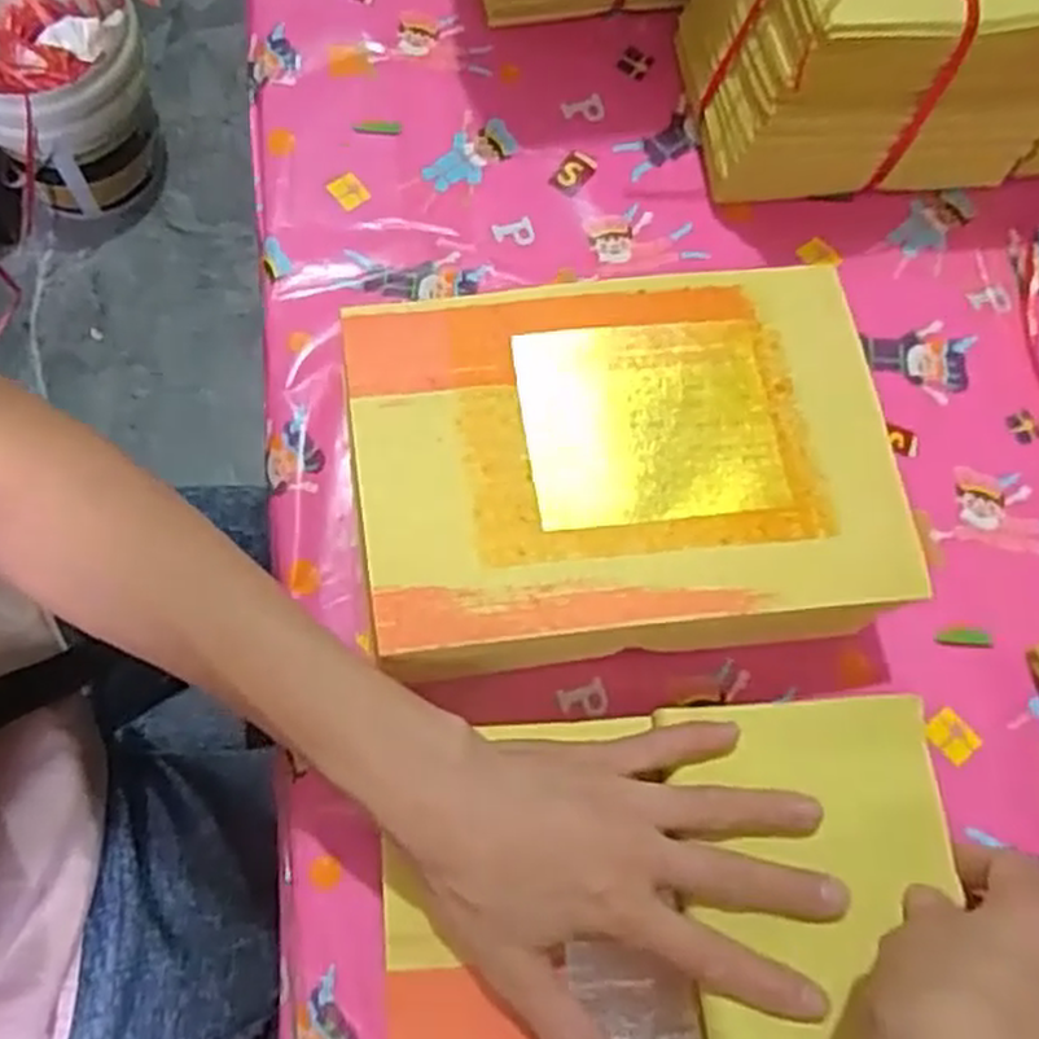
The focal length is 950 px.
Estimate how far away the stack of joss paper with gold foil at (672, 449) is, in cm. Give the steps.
Edges: (354, 504), (891, 445)
True span ≈ 24.7 cm
Span in pixels = √((891 − 354)² + (504 − 445)²) = 540 px
Depth = focal length × true span / span in pixels = 950 × 24.7 / 540 = 43.5 cm
